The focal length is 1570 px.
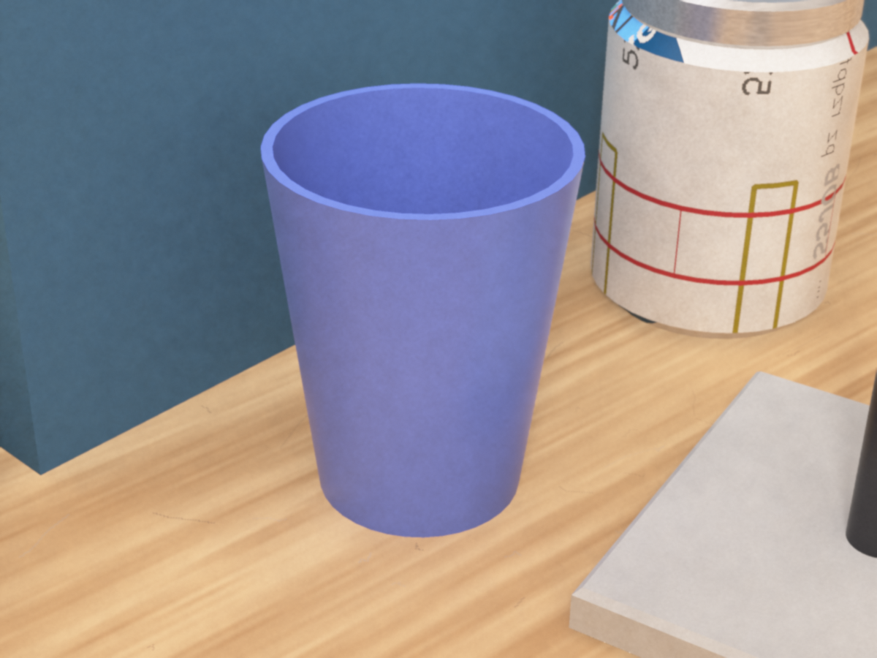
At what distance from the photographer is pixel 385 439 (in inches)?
16.46

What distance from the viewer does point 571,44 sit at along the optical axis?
1.904 ft

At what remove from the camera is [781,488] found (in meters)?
0.44

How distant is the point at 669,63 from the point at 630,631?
18.4cm

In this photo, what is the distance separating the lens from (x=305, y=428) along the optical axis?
1.588ft

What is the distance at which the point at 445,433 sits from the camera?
0.42m

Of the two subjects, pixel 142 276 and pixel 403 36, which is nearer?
pixel 142 276

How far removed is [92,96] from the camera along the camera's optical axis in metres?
0.42

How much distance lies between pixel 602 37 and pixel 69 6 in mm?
245

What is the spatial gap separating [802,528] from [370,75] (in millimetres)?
199

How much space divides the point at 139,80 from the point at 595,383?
0.577 feet

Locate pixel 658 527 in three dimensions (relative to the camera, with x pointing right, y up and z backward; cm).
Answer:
(5.9, -5.3, -42.1)

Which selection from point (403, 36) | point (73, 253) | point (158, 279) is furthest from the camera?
point (403, 36)

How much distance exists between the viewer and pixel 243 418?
48.8cm

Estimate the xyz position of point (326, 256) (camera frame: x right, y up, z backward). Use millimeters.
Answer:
(-28, 18, -389)

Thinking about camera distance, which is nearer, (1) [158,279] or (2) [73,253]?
(2) [73,253]

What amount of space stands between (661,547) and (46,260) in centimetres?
18.5

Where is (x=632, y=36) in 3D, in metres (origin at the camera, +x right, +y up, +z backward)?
(0.062, 0.093, -0.496)

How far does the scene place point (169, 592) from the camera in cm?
41.8

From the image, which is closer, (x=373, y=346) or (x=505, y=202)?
(x=373, y=346)

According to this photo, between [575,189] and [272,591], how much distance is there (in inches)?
5.26

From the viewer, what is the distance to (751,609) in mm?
393

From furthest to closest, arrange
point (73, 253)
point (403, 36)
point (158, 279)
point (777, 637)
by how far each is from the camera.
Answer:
point (403, 36) > point (158, 279) > point (73, 253) > point (777, 637)
